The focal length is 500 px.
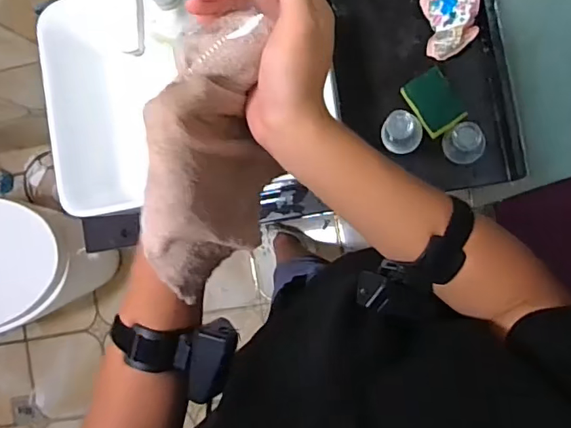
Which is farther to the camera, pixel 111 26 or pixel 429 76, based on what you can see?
pixel 111 26

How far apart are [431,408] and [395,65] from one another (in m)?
0.631

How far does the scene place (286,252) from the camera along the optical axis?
148.7 centimetres

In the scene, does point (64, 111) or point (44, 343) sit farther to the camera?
point (44, 343)

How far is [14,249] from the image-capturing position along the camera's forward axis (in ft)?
5.609

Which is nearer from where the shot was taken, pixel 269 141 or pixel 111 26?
pixel 269 141

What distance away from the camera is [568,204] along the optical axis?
1.501 metres

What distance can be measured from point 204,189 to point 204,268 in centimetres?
7.9

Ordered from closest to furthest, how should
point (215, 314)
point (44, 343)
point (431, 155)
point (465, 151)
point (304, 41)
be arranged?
point (304, 41), point (465, 151), point (431, 155), point (215, 314), point (44, 343)

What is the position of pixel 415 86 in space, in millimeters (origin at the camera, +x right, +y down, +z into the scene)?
(220, -212, 819)

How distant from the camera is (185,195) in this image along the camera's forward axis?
0.369 metres

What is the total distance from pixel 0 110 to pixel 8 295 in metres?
0.584

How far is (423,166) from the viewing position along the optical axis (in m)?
0.859

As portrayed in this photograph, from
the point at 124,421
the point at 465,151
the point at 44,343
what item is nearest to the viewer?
the point at 124,421

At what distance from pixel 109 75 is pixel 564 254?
1437 millimetres

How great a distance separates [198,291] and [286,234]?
1061 mm

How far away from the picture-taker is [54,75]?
0.864m

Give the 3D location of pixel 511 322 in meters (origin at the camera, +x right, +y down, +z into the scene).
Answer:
(0.185, 0.088, 0.391)

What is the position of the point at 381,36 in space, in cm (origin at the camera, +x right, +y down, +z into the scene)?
(17.8, -32.1, 89.7)

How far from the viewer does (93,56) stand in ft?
2.929

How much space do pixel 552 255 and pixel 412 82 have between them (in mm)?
1106

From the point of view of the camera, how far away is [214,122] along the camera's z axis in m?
0.388

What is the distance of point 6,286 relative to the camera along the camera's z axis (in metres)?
1.692
